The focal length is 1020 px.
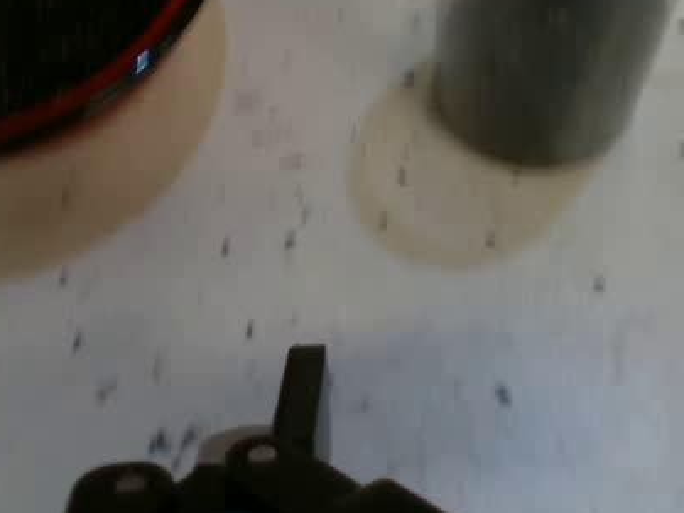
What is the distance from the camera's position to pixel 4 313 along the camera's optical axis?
0.316 meters

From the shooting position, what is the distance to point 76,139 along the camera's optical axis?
1.108 ft

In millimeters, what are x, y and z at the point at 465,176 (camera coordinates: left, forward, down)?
(-39, 317, -25)

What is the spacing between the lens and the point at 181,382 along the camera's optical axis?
302 millimetres

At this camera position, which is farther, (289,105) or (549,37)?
(289,105)

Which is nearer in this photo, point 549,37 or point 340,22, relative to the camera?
point 549,37

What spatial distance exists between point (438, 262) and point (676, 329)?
0.232 ft

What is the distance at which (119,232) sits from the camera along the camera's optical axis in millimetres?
322

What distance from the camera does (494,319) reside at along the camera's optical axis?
300mm

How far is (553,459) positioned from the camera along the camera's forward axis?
0.931ft

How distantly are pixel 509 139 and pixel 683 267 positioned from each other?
0.063 metres

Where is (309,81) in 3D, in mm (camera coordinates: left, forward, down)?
(11, 335, -58)

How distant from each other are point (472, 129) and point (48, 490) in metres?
0.162

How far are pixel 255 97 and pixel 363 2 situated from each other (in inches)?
1.97

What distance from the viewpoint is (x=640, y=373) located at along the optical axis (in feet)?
0.951

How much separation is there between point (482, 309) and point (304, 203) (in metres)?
0.065

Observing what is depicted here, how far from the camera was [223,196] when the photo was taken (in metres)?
0.323

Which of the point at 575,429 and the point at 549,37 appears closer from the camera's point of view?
the point at 549,37

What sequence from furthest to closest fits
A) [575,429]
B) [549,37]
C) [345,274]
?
[345,274], [575,429], [549,37]

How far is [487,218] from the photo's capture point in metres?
0.312

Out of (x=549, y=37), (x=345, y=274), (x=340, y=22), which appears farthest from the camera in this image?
(x=340, y=22)

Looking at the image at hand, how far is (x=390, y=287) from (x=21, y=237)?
0.388 ft

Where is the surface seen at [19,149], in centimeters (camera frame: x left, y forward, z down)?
(8.6, 27.3, -2.9)
